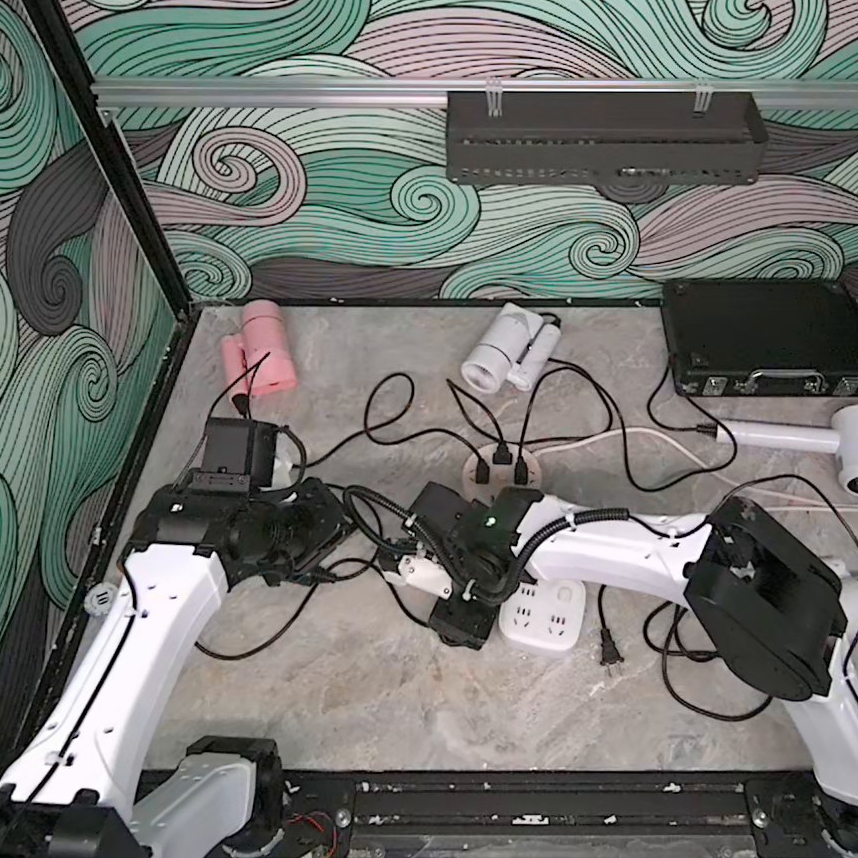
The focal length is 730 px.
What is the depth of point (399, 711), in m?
0.822
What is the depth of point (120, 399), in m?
1.089
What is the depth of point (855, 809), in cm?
62.9
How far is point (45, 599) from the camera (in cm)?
90.9
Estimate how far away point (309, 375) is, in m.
1.142
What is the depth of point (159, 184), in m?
1.100
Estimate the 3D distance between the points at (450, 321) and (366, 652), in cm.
54.6
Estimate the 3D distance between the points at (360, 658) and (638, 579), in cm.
44.2
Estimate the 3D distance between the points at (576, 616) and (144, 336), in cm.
80.2
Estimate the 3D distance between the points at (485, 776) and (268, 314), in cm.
72.3
